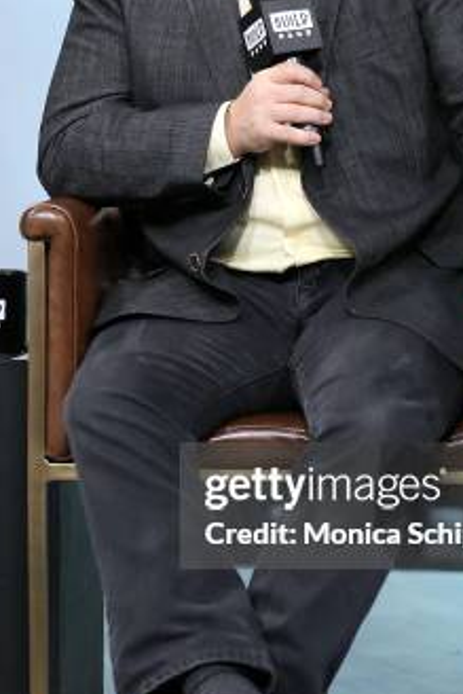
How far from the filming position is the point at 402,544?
18.4 feet

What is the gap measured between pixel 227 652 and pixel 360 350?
0.66 meters

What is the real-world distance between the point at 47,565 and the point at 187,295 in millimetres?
427

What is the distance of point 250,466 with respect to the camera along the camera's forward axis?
19.3ft

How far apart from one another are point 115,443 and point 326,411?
0.26 metres

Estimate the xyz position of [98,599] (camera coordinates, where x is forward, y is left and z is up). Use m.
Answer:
(7.02, 0.20, -0.38)

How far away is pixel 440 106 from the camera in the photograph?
20.8 feet

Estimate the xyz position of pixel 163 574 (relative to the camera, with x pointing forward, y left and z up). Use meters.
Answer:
(5.44, 0.08, -0.26)

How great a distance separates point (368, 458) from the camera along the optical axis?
5544 millimetres

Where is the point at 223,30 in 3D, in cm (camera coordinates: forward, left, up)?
(623, 1, 42)

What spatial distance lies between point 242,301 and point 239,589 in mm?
783

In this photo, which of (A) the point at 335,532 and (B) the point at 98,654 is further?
(B) the point at 98,654

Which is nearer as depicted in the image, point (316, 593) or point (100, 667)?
point (316, 593)

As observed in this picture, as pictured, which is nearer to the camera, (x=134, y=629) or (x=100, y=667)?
(x=134, y=629)

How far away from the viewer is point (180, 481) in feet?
18.8

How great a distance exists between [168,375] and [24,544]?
2.49ft

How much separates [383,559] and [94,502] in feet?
1.25

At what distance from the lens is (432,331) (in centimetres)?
591

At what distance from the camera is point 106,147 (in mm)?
6148

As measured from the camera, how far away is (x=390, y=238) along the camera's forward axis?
19.9 feet

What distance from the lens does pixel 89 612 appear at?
6910mm
